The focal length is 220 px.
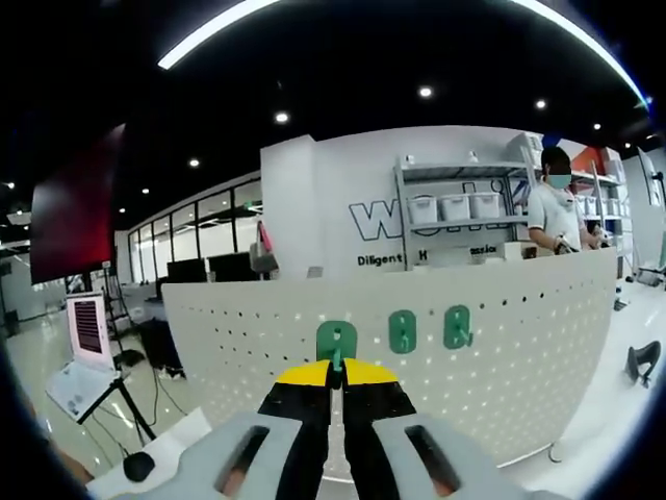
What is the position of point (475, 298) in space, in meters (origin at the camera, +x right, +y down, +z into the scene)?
(0.127, 0.037, 0.170)

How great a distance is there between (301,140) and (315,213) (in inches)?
39.40

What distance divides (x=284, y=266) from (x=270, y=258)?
0.200 m

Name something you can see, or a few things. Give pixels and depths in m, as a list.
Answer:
- green hook (336,342): 0.126 m
- white pegboard (261,332): 0.231 m

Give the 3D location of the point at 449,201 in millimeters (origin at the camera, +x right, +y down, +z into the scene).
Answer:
(1054, -524, 1825)

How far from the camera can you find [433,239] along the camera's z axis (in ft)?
7.755

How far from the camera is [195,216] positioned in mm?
3889

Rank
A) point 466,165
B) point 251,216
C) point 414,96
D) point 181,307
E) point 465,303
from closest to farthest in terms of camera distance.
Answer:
point 465,303
point 181,307
point 466,165
point 414,96
point 251,216

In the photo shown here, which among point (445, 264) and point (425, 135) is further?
point (425, 135)

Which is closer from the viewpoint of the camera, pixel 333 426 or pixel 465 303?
pixel 465 303

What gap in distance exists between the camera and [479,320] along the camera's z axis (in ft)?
0.558

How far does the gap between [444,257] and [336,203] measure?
1416 mm

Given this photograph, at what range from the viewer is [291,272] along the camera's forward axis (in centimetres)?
260.4

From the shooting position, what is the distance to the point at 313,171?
2542mm

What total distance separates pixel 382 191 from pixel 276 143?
154.3cm

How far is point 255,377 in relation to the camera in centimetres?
24.3

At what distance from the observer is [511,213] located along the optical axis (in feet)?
6.842

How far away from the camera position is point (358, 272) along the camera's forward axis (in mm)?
2631
